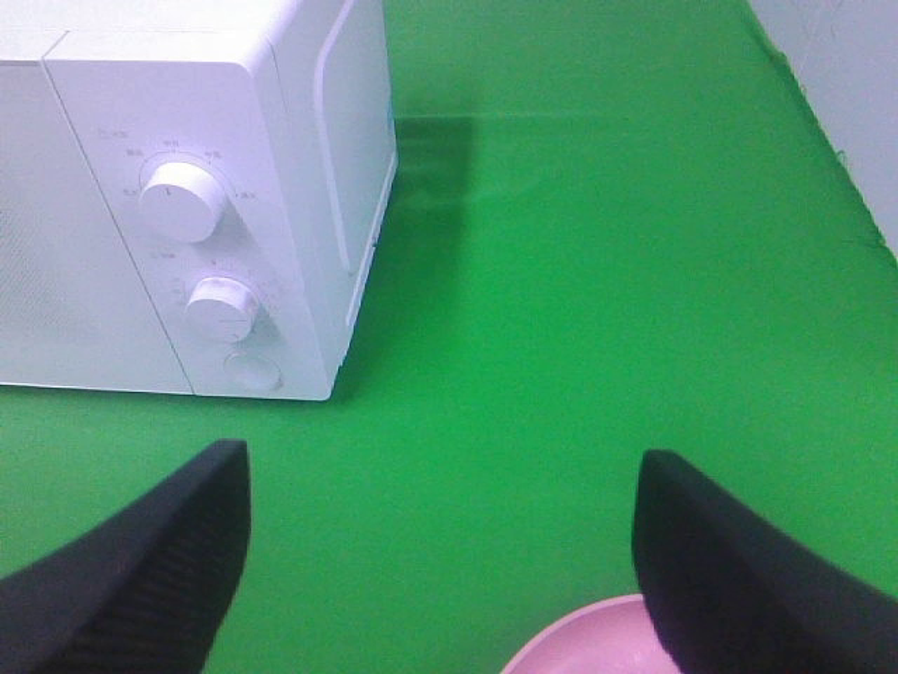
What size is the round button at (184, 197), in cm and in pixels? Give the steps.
Real size ≈ 3.9 cm
Opposite edges: (165, 236), (199, 168)
Size in pixels = √((199 - 165)² + (236 - 168)²) = 76 px
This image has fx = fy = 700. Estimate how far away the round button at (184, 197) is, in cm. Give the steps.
Distance from the camera = focal length × real size / size in pixels = 700 × 3.9 / 76 = 35.9 cm
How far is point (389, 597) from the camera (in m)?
0.384
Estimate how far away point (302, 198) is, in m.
0.381
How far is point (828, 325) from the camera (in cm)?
51.2
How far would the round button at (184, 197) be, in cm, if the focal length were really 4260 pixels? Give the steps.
Distance from the camera = focal length × real size / size in pixels = 4260 × 3.9 / 76 = 218.6 cm
